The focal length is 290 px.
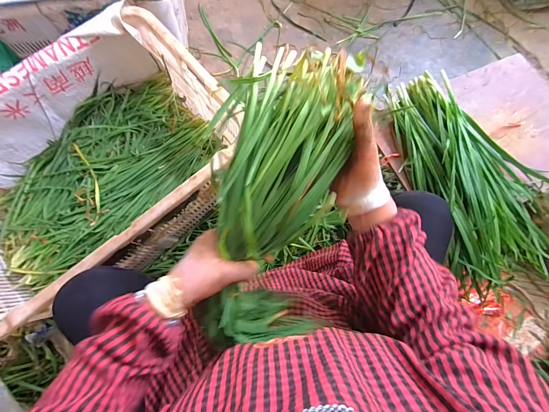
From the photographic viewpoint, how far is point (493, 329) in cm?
85.0

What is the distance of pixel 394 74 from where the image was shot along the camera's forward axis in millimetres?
1039

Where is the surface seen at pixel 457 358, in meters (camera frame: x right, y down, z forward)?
(0.171, 0.143, 0.269)

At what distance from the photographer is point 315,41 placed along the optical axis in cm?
111.5

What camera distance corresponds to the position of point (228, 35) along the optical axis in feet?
3.551

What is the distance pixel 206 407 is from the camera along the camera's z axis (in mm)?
255

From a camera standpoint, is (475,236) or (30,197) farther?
(30,197)

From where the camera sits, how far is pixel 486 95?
0.684 m

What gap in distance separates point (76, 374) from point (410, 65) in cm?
125.5

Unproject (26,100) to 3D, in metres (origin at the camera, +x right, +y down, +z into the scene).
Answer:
(-0.589, -0.252, 0.681)

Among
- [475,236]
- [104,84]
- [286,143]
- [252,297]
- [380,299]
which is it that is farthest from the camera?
[104,84]

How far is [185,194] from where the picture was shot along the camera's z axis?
57.3 centimetres

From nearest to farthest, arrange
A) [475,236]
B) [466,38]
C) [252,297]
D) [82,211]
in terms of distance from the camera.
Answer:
[252,297], [475,236], [82,211], [466,38]

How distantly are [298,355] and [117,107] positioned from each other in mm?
819

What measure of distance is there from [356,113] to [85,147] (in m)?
0.759

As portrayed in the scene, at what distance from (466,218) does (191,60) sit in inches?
27.17

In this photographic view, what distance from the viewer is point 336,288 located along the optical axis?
50.6cm

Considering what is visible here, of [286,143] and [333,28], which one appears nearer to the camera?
[286,143]

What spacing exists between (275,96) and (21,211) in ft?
2.550

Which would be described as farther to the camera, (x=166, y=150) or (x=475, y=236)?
(x=166, y=150)

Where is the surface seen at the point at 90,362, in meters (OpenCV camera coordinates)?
(-0.190, 0.162, 0.296)

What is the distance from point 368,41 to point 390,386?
1.143 m

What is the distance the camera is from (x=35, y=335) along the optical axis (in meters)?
0.643
